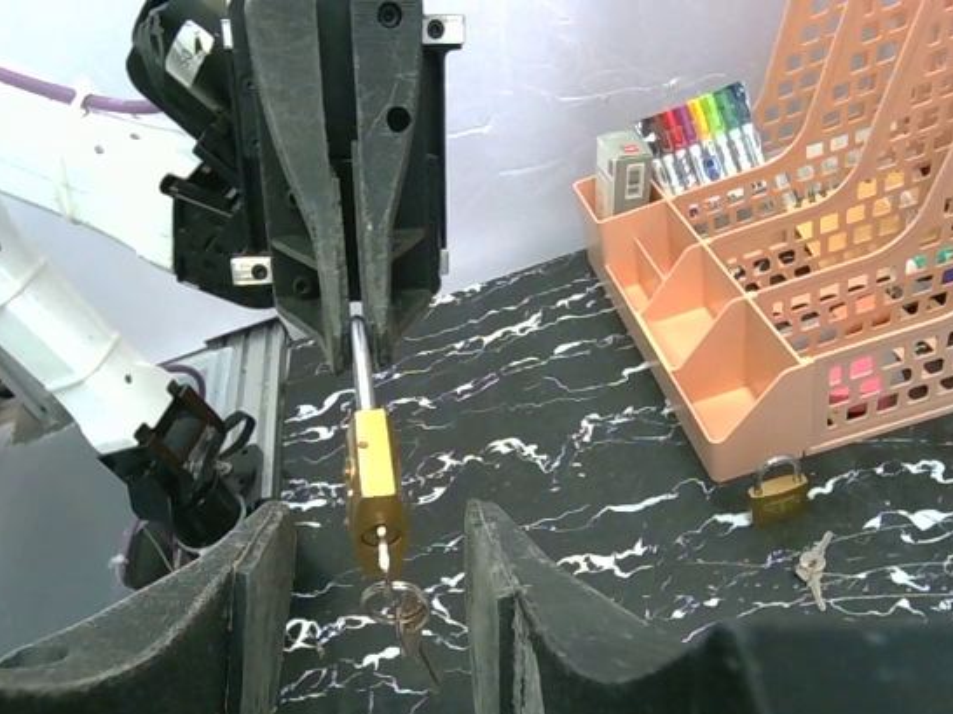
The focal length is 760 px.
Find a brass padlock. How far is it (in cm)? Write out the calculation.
Location: (777, 493)
Opposite edges: (749, 490), (809, 490)
Size in pixels = 809 - 749 = 60 px
Actual size: about 3.8 cm
Distance from the camera = focal length * actual size / size in pixels = 760 * 3.8 / 60 = 48.1 cm
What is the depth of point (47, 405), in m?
0.88
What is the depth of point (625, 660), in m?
0.07
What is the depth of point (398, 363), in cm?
76.0
